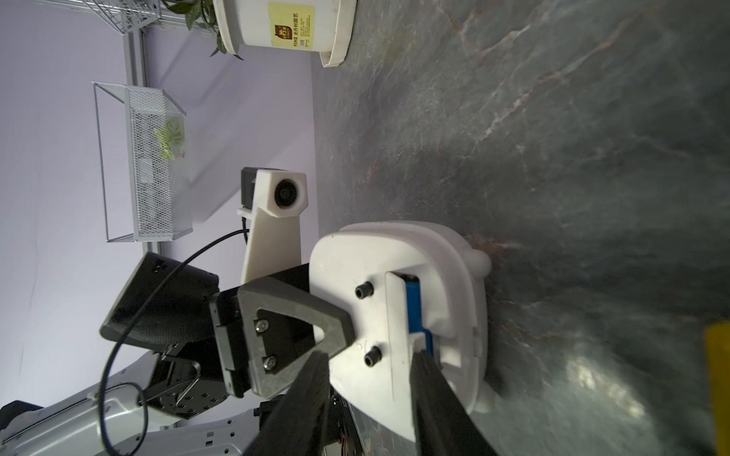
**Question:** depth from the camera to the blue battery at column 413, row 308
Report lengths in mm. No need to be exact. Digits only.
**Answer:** 105

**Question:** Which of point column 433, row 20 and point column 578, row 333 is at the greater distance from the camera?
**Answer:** point column 433, row 20

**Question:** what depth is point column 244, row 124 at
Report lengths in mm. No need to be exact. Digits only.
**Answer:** 637

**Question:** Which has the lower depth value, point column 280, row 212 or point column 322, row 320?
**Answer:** point column 322, row 320

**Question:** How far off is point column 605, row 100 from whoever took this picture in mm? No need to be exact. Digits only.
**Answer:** 75

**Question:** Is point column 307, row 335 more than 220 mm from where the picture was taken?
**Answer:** No

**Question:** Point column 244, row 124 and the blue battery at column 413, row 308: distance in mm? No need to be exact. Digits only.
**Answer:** 675

